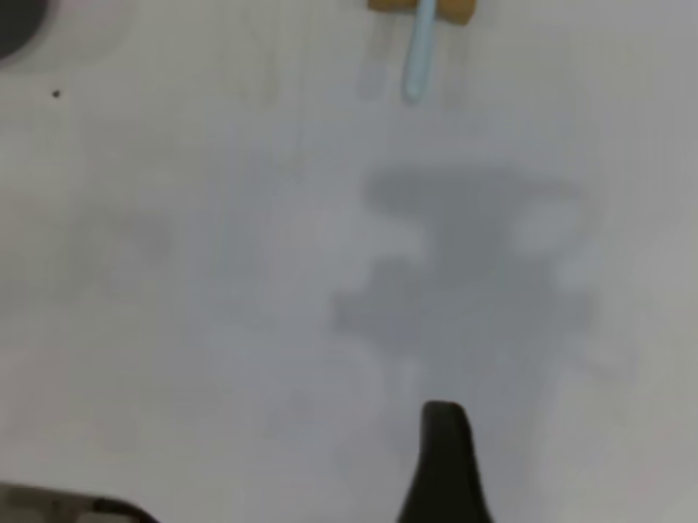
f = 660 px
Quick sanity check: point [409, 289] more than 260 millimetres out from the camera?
Yes.
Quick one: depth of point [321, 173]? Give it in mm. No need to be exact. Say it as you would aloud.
Four hundred fifteen millimetres.
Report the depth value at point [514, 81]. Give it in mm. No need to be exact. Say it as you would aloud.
Four hundred fifteen millimetres.
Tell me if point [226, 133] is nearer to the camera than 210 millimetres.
No.
